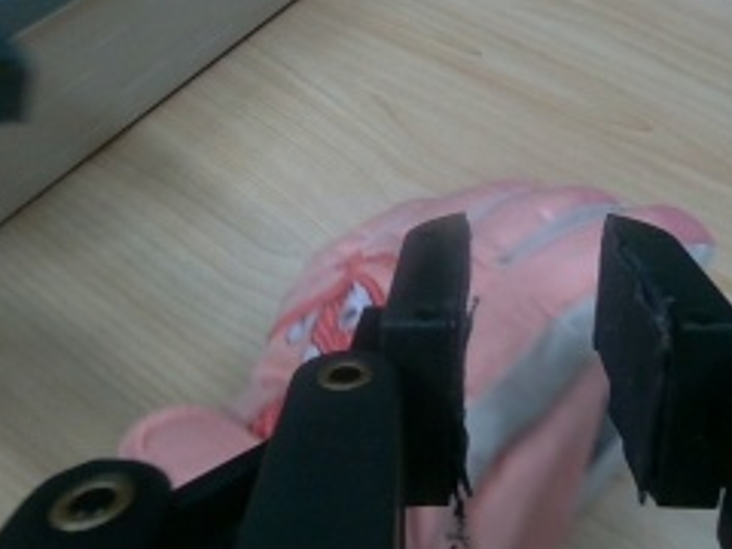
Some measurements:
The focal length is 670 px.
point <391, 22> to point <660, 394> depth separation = 29cm
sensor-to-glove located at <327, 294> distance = 19cm
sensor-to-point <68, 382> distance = 27cm
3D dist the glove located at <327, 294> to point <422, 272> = 10cm
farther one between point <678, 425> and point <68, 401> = point <68, 401>
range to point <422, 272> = 8cm
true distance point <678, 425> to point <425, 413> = 3cm
